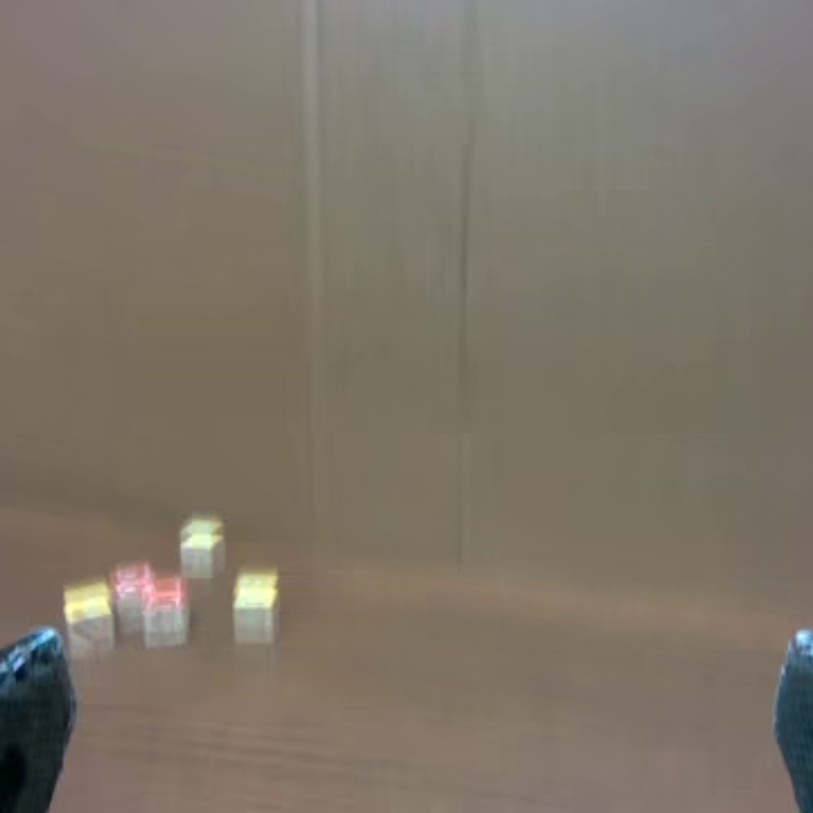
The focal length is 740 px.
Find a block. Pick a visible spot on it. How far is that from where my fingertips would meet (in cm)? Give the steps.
Where the fingertips would meet: at (418, 672), depth ≈ 9.5 cm
Block: at (89, 597), depth ≈ 53.7 cm
Ahead = object depth - fingertip depth = 53.7 - 9.5 = 44.2 cm
Right of the fingertips ≈ -24.4 cm
Down from the fingertips ≈ 10.8 cm
Distance = √(ahead² + right² + down²) = √(44.2² + (-24.4)² + 10.8²) = 51.6 cm
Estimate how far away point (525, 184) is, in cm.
58.3
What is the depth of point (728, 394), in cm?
56.8
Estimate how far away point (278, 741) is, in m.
0.433
